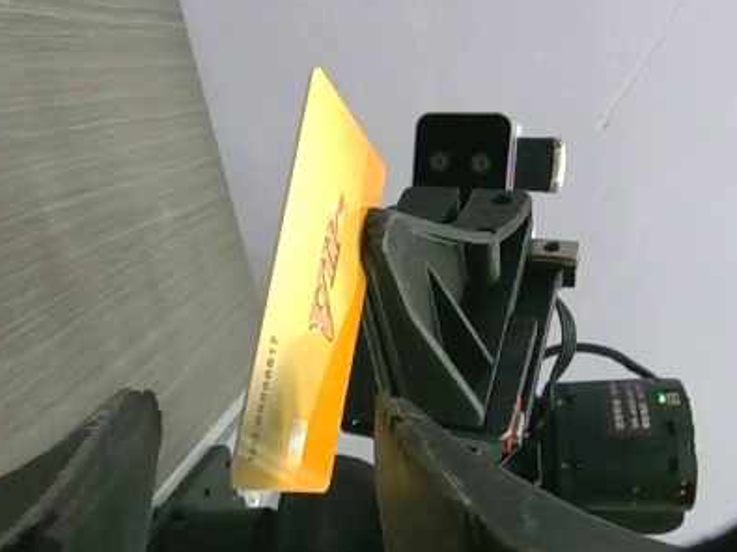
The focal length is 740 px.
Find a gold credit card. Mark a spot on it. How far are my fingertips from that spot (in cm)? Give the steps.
Where the fingertips would meet: pixel (263, 414), depth ≈ 14.9 cm
Gold credit card: pixel (288, 437), depth ≈ 15.4 cm
Forward = object depth − fingertip depth = 15.4 − 14.9 = 0.5 cm
Right of the fingertips ≈ 0.5 cm
Down from the fingertips ≈ 0.5 cm
Total distance = √(forward² + right² + down²) = √(0.5² + 0.5² + 0.5²) = 0.9 cm
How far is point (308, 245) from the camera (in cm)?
15.3
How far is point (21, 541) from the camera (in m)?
0.075
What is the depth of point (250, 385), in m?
0.138
